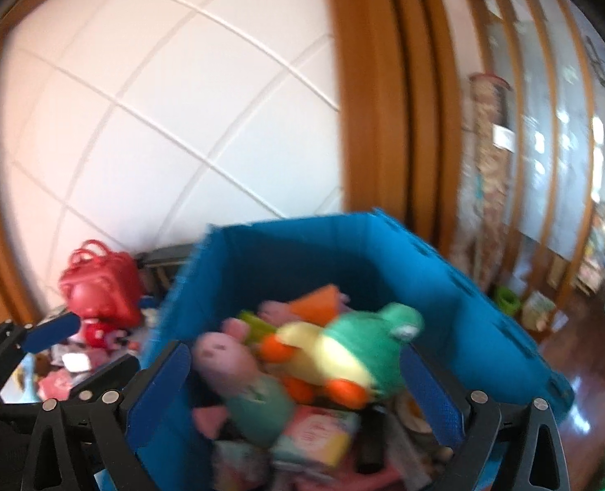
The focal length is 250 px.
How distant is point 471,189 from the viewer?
0.862m

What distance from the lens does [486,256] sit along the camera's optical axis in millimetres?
941

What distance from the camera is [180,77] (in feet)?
2.031

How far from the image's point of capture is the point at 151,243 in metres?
0.796

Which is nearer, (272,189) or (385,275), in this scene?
(385,275)

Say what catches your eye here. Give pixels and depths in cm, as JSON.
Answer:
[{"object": "pig", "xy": [226, 358], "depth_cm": 23.5}, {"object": "green plush", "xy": [341, 349], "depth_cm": 23.4}]

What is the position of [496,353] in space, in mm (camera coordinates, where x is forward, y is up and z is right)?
(208, -116, 223)

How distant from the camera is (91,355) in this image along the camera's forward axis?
441 millimetres

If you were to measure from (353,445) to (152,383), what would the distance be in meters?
0.249

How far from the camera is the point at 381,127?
2.369 ft

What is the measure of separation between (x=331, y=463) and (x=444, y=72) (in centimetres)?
107.9

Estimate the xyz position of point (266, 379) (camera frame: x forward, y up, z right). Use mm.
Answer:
(278, -162, -43)

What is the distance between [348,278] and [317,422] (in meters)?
0.425

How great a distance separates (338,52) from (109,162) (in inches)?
32.34

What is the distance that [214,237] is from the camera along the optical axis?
513 mm

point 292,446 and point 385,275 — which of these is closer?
point 292,446

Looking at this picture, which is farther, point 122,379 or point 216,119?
point 216,119

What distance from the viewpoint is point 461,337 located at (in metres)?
0.277
